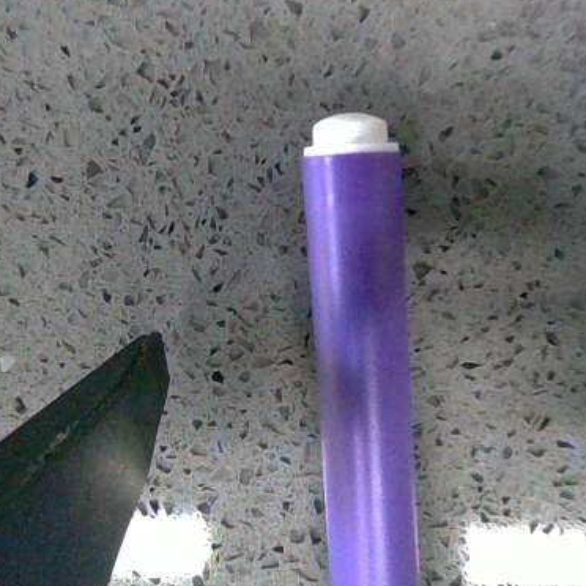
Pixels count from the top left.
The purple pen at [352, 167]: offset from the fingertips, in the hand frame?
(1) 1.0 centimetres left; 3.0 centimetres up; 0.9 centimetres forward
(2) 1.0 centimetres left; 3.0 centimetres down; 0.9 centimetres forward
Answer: 1
